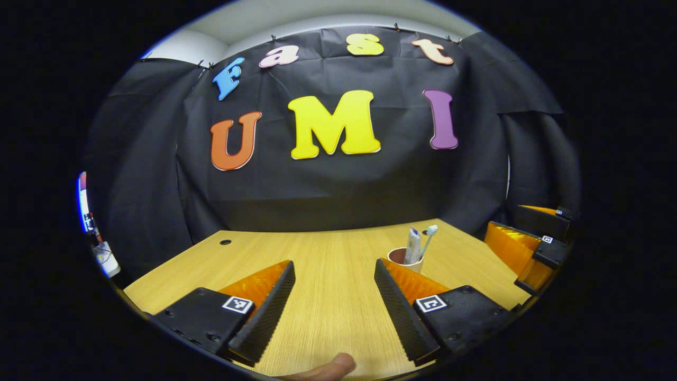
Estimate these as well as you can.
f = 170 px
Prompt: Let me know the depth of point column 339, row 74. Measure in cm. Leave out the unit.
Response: 55.8

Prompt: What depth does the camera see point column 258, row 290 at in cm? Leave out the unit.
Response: 8.3

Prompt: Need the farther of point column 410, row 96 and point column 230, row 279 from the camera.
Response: point column 410, row 96

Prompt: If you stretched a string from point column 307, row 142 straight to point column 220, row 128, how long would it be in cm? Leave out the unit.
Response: 44.7

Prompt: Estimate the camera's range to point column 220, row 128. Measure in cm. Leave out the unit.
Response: 60.4

